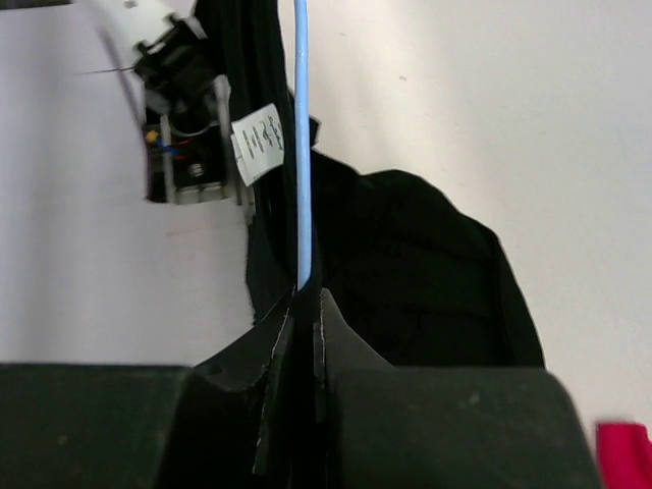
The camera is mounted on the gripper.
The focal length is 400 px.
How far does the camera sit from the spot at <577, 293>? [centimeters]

Somewhere near 49.2 centimeters.

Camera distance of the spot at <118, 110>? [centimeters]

Approximately 55.6 centimeters.

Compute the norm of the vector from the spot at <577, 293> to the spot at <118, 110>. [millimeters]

I'd say 657 millimeters.

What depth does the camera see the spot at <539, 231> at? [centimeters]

51.7 centimeters or so.

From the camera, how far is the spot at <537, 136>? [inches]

I'd estimate 22.1 inches.

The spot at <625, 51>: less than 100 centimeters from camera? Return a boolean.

True

